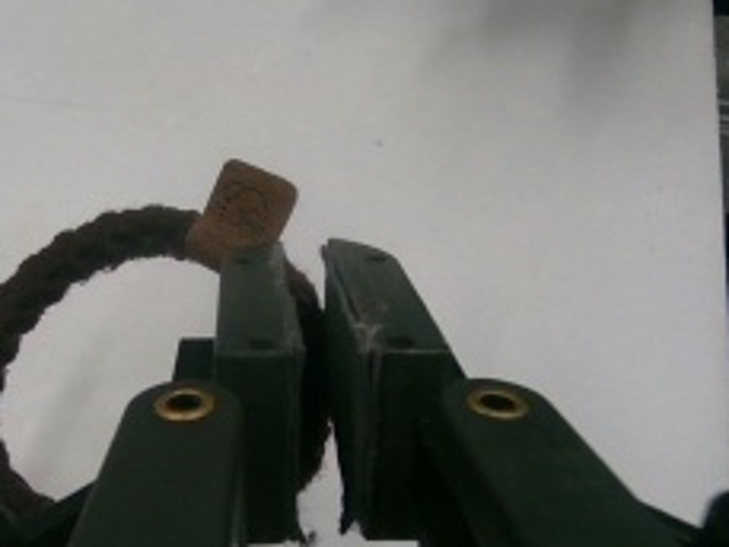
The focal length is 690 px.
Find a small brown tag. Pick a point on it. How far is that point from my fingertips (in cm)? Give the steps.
Where the fingertips would meet: at (298, 317), depth ≈ 10.8 cm
Small brown tag: at (240, 211), depth ≈ 10.9 cm
Forward = object depth − fingertip depth = 10.9 − 10.8 = 0.1 cm
Right of the fingertips ≈ -0.9 cm
Down from the fingertips ≈ -1.7 cm
Total distance = √(forward² + right² + down²) = √(0.1² + (-0.9)² + (-1.7)²) = 1.9 cm
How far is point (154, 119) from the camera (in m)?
0.249
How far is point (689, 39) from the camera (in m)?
0.250
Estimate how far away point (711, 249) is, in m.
0.199
